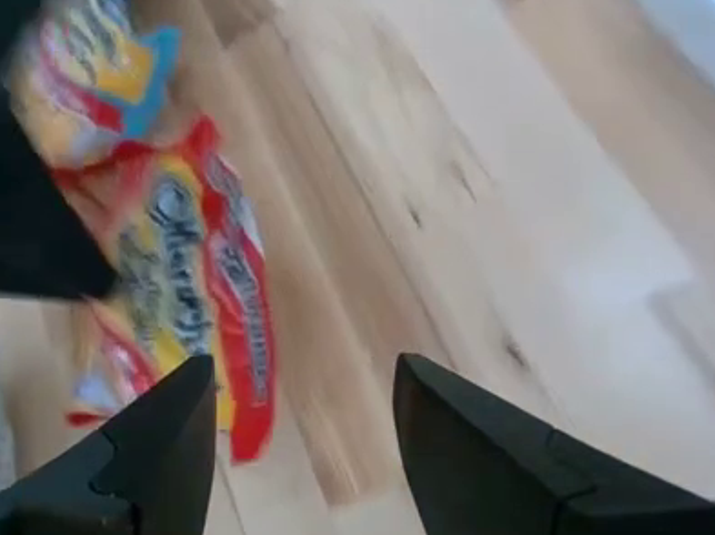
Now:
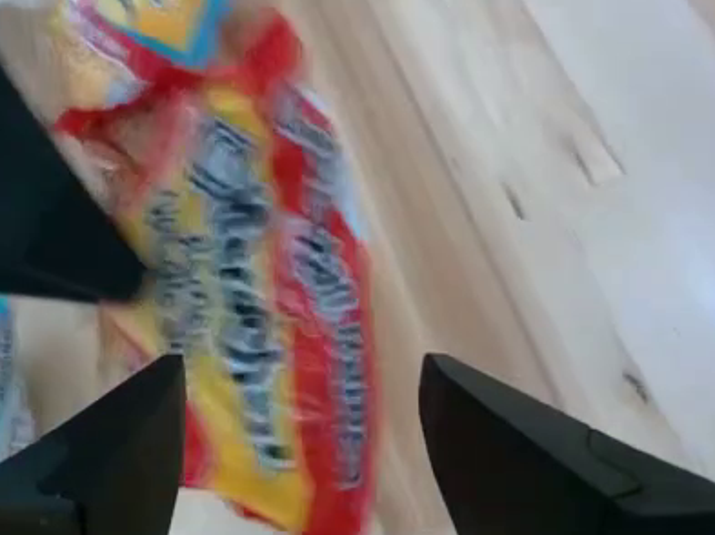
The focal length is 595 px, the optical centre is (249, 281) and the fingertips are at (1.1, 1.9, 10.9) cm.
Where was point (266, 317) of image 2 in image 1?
[201, 302]
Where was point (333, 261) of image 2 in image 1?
[244, 264]
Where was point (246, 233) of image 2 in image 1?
[186, 249]
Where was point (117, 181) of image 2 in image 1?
[91, 215]
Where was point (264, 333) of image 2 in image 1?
[201, 312]
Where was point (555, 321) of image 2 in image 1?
[451, 308]
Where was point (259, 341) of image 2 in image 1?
[198, 317]
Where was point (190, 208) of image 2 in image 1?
[146, 234]
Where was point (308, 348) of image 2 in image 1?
[229, 319]
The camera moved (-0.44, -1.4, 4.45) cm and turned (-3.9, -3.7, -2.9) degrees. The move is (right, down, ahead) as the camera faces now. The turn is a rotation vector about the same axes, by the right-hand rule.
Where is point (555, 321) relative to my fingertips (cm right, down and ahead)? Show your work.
In image 1: (451, 308)
Lens distortion: small
With the camera's turn undone = (451, 308) rotated by (3.9, 3.7, 2.9) degrees = (494, 279)
Shift in x = 494 − 555 = -61 px
Pixels from centre = 494 − 249 = 245 px
Depth = (focal length × move right − pixels from centre × move ahead) / shift = (595 × (-0.44) − 245 × 4.45) / (-61) = (-261.8 − 1090.25) / (-61) = -1352.05 / (-61) = 22.2 cm
Right of the camera = (x − centre x) × depth / focal length = (555 − 249) × 22.2 / 595 = 11.4 cm
Down from the camera = (y − centre y) × depth / focal length = (321 − 281) × 22.2 / 595 = 1.5 cm
Offset = (right, down, depth) − fingertips = (11.4, 1.5, 22.2) − (1.1, 1.9, 10.9) = (10.3, -0.4, 11.3) cm
Would the fingertips close on that exact spot? no
